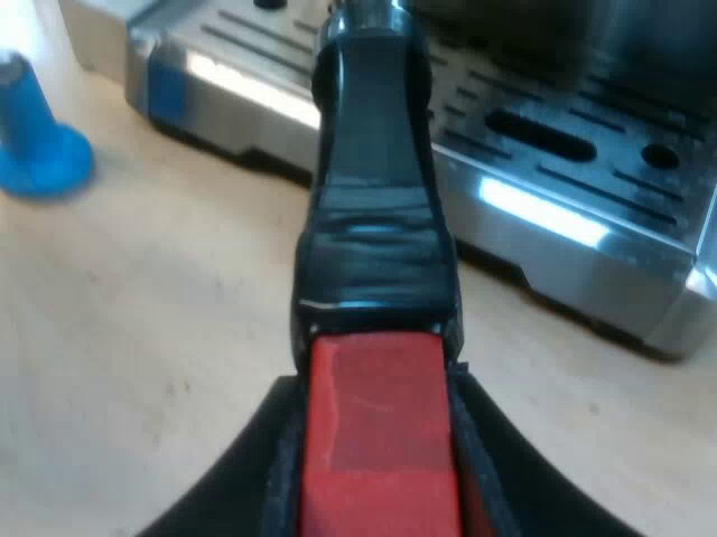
<question>Pick the farther one: pixel (61,408) or pixel (323,468). Tell me briefly.</question>
<answer>Pixel (61,408) is the farther one.</answer>
<question>The machine at pixel (538,213) and pixel (198,160): which one is nearer to the camera? Tell me briefly.</question>
<answer>Pretty sure it's the machine at pixel (538,213).</answer>
<question>Quick one: depth of pixel (444,126)? Tell me briefly.</question>
<answer>It's about 33.7 centimeters away.</answer>
<question>Can you measure the machine at pixel (538,213) to pixel (323,468)? Tell me briefly.</question>
<answer>The distance is about 24.0 centimeters.</answer>
<question>What's the camera's distance to pixel (497,120)? Tell me briefly.</question>
<answer>It's about 34.4 centimeters away.</answer>
